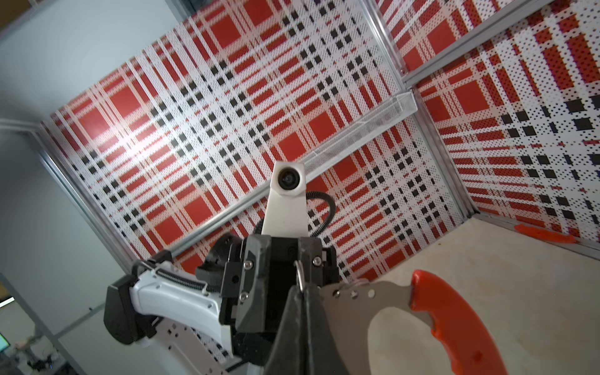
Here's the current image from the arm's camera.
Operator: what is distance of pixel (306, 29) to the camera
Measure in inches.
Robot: Roughly 25.4 inches
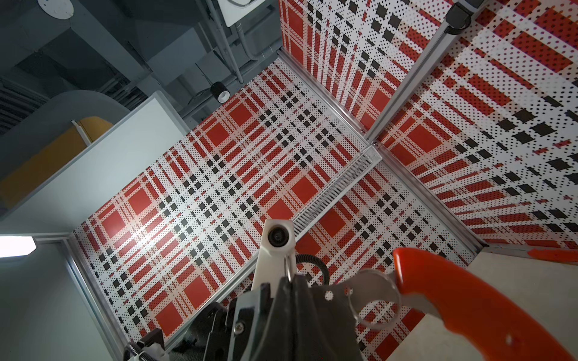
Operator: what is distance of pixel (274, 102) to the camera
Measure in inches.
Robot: Roughly 31.7 inches
